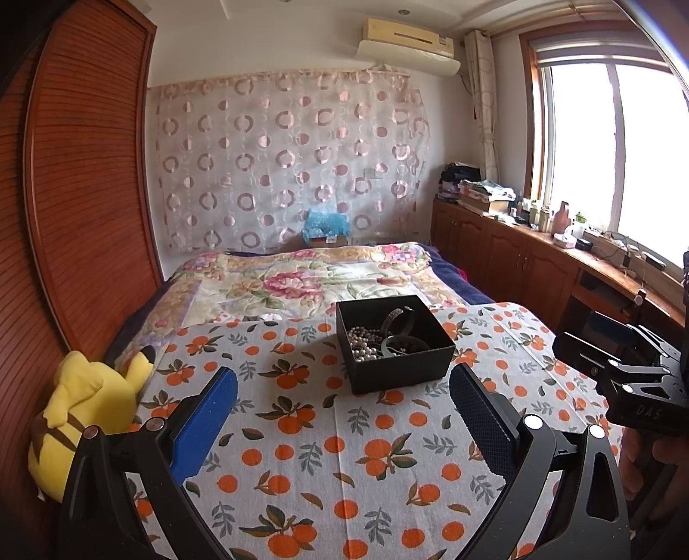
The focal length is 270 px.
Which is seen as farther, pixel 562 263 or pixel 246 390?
pixel 562 263

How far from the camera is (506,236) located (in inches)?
55.99

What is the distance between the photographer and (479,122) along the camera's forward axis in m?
1.665

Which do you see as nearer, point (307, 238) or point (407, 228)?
point (307, 238)

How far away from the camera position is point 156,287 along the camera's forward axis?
108.1 centimetres

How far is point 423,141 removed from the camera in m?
1.928

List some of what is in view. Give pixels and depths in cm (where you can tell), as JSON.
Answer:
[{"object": "dark green bangle", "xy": [401, 345]}, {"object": "orange-print cloth", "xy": [327, 452], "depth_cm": 23.3}, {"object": "floral quilt", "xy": [302, 280], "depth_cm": 122.2}, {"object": "yellow plush toy", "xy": [82, 414]}, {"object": "wooden wardrobe", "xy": [86, 194]}, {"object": "silver cuff bracelet", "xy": [398, 317]}]

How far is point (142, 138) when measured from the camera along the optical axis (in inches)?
31.44

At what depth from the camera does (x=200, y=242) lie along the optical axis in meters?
1.953

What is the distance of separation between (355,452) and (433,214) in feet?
7.624

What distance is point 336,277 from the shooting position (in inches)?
49.32

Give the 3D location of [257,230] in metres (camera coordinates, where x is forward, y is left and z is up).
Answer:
(2.032, 0.702, 0.510)

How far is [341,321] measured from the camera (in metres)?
0.344

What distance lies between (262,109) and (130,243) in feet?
4.683

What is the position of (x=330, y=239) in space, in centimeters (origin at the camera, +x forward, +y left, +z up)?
(199.2, 10.8, 41.0)

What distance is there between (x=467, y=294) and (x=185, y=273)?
4.485ft

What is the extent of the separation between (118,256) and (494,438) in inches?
46.71

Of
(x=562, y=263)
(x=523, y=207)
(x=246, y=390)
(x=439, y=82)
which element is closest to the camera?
(x=246, y=390)
